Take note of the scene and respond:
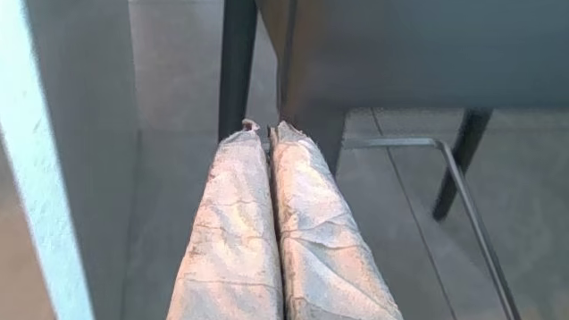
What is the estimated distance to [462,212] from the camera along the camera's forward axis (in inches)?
41.88

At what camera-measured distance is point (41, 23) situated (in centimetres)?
40.0

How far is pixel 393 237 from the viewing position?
39.37 inches

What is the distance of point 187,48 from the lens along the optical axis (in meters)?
1.410

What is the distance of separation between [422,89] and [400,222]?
2.267 feet

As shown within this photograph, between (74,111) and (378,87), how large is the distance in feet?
0.969

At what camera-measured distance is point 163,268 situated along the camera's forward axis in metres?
0.899

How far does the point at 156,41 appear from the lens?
1.427 m

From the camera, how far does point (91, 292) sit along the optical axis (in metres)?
0.580

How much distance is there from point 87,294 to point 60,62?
0.794ft

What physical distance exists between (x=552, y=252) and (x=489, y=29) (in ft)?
2.551

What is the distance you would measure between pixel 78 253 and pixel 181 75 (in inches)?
33.30

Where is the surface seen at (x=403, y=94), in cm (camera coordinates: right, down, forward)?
(7.2, -4.0, 36.6)

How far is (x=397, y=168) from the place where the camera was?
1136mm

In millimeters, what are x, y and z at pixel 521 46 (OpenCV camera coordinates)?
(137, -66, 356)

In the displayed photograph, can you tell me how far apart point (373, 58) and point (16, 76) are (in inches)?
9.63

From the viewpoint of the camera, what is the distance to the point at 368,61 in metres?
0.346

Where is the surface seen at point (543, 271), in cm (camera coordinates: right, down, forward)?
(41.6, 18.1, 97.8)
